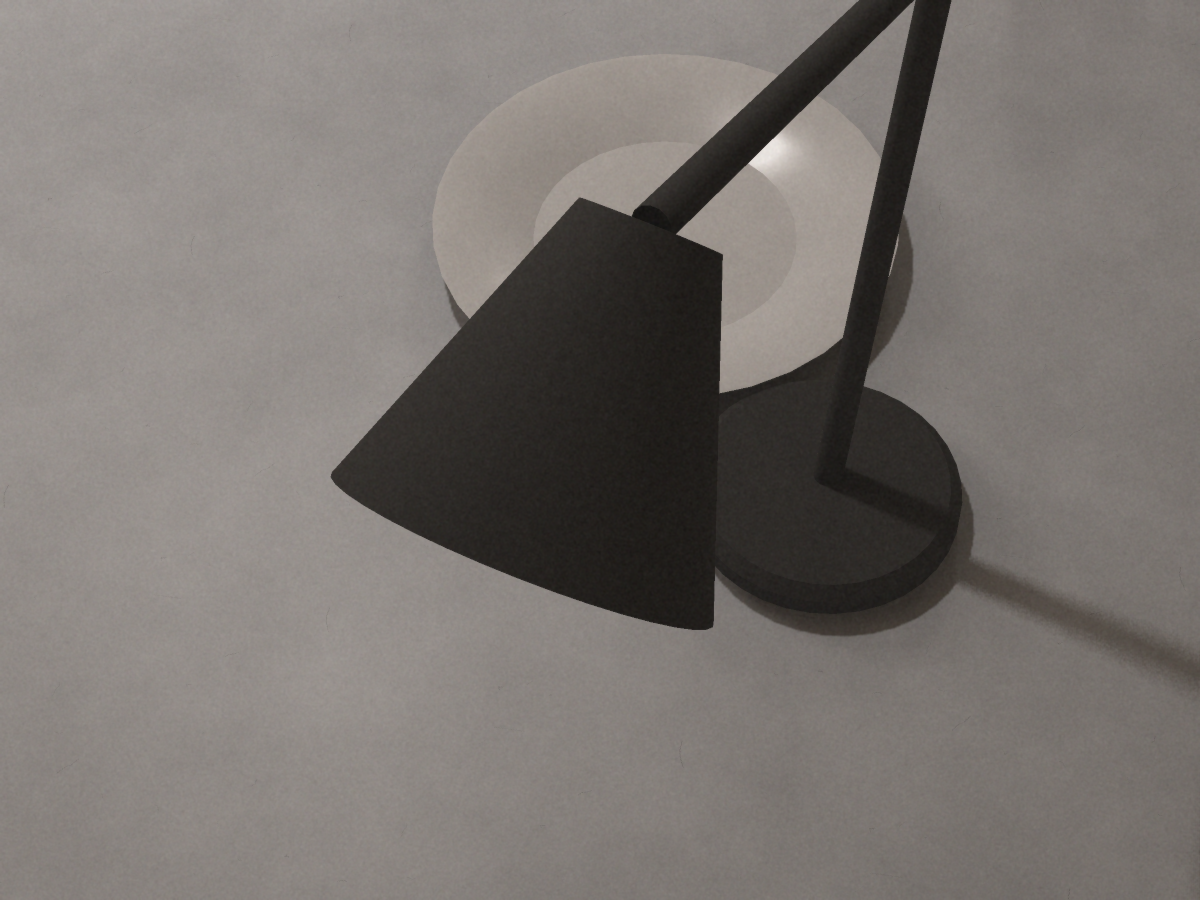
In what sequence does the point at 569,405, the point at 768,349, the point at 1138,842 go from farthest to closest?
the point at 768,349 > the point at 1138,842 > the point at 569,405

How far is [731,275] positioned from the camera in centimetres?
95.2

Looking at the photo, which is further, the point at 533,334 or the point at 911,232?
the point at 911,232

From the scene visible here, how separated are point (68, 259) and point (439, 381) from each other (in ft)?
1.567

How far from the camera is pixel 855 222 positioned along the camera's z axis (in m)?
0.957

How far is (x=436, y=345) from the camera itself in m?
0.937

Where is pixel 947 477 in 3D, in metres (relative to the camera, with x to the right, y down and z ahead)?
(0.139, 0.011, 0.867)

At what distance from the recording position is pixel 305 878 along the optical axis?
30.99 inches

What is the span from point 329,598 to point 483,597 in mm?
61

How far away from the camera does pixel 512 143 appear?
3.249ft

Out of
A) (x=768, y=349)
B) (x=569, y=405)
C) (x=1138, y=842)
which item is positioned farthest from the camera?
(x=768, y=349)

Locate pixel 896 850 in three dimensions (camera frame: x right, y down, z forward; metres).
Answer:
(0.108, 0.146, 0.789)

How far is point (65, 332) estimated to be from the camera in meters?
0.945

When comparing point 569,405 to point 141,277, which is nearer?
point 569,405

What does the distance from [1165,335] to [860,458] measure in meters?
0.159

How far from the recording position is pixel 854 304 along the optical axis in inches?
31.85

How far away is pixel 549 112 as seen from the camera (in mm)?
1001

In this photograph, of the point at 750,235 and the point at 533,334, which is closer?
the point at 533,334

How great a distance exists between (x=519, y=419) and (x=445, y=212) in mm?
450

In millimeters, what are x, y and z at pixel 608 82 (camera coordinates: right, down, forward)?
(4, -172, 1011)

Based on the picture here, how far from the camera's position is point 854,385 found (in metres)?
0.831

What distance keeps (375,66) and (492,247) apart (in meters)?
0.142
